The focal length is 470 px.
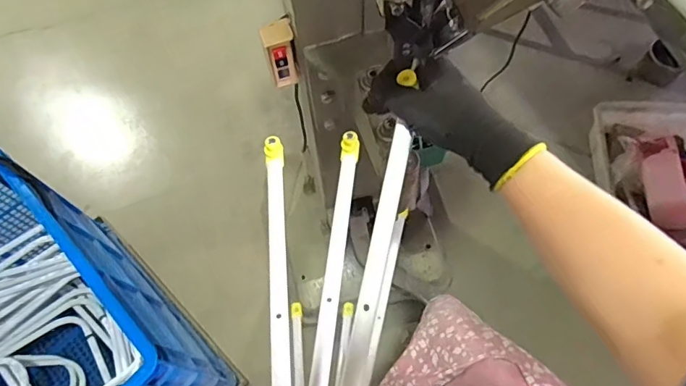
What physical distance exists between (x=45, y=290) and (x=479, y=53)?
1.59m

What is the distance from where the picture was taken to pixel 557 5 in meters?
0.29

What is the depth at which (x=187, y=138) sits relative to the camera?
5.582ft

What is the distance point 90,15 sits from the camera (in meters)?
2.08

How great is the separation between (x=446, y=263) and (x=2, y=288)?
1249 mm

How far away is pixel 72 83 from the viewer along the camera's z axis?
1913 mm

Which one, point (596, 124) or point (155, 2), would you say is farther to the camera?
point (155, 2)

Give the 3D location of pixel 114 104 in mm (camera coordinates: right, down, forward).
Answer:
(-908, -350, 1822)

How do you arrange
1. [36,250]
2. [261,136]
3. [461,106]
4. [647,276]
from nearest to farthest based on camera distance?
[647,276]
[461,106]
[36,250]
[261,136]

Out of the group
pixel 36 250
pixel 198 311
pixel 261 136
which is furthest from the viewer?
pixel 261 136

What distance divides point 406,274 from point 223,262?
0.66m

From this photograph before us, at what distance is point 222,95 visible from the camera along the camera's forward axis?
177.8cm

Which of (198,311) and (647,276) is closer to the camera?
(647,276)

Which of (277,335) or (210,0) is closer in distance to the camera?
(277,335)

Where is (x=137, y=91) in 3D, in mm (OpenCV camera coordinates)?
(-828, -407, 1847)

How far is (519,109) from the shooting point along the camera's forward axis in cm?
172.3

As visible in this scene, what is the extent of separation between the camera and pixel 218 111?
68.87 inches

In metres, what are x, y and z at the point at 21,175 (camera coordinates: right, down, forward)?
(-0.637, -0.034, 0.900)

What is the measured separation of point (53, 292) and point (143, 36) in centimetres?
123.3

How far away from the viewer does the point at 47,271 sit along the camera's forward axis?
123.7 centimetres

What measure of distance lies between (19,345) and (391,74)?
4.167ft

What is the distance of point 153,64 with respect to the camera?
75.28 inches

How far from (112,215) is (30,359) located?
1.605 feet
